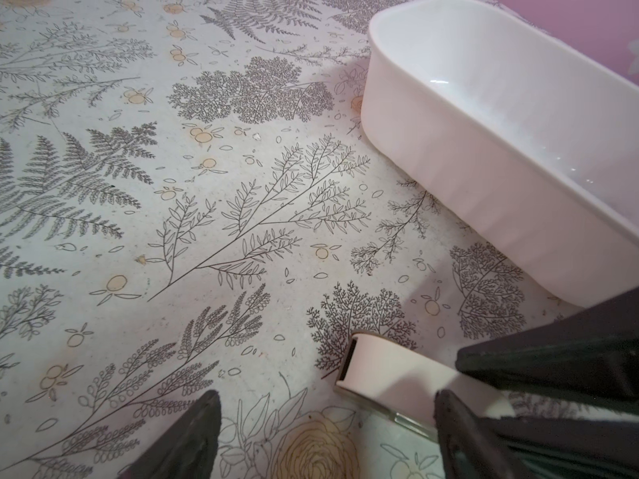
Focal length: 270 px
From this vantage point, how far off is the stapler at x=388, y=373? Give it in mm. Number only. 103
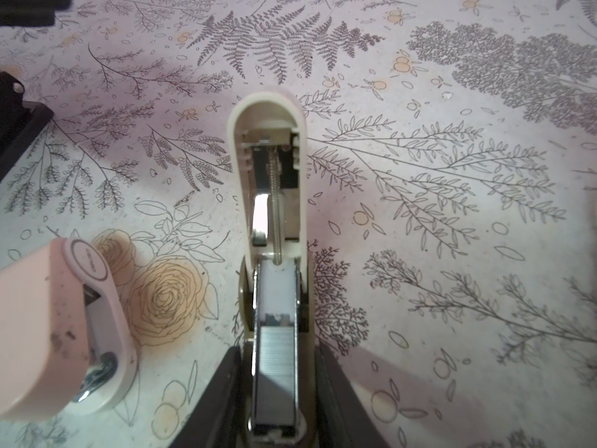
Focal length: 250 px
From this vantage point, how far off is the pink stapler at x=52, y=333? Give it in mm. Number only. 71
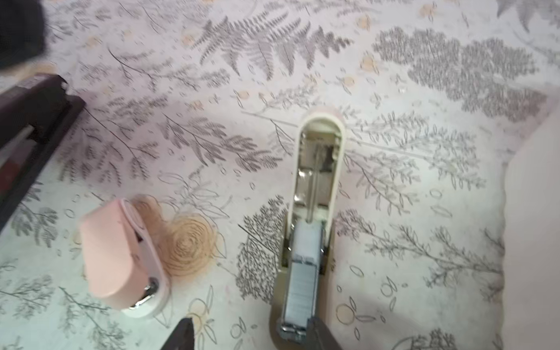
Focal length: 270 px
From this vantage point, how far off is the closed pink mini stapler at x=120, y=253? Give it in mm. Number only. 121
